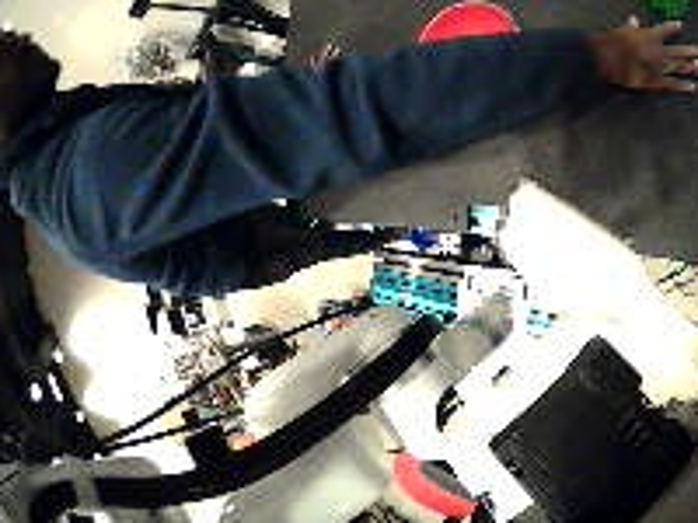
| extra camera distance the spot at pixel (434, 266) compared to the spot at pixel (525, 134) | 25.0 centimeters |
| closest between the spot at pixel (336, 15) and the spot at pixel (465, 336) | the spot at pixel (465, 336) |
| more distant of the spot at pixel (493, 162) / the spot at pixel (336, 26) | the spot at pixel (336, 26) |
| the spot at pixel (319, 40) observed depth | 55.9 centimeters |
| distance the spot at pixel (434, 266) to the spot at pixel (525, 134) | 32.2 centimeters |
